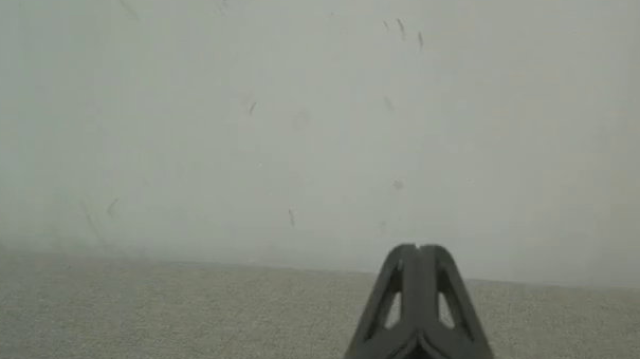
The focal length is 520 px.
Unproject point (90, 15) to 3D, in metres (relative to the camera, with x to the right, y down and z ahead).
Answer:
(-0.226, -0.165, 0.572)

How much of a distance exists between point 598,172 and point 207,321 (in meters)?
0.39

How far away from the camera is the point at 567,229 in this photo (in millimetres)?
521

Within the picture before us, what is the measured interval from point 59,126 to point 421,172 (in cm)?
41.5

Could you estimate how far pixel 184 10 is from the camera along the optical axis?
1.769 feet

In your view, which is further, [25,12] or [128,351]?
[25,12]

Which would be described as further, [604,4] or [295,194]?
[295,194]

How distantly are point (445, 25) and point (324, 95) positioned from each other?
141 mm

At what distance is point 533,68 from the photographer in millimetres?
463

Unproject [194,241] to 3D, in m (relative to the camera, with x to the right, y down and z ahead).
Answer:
(-0.152, 0.077, 0.679)

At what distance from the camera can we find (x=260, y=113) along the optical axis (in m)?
0.57

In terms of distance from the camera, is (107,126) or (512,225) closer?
(512,225)

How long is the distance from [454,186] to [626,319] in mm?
224

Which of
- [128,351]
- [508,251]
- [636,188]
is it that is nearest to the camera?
[128,351]

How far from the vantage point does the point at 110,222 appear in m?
0.70

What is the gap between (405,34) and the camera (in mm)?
486

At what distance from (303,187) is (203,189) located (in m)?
0.12

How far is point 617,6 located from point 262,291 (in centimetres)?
39.3

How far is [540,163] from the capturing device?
19.72 inches

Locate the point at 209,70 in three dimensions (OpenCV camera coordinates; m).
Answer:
(-0.109, -0.111, 0.561)

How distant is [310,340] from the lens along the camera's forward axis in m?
0.38

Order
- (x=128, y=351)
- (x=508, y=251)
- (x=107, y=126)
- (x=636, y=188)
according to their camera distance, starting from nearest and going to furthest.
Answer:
(x=128, y=351) → (x=636, y=188) → (x=508, y=251) → (x=107, y=126)

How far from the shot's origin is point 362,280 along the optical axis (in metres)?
0.46
